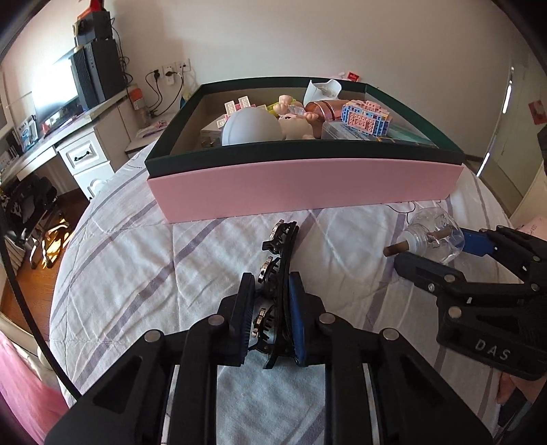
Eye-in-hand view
* **the surface at x=440, y=138 depth estimate:** 16cm.
* **lens-to-surface at x=391, y=181 distance:** 14cm.
* **measured depth of the surface at x=275, y=192:** 14cm.
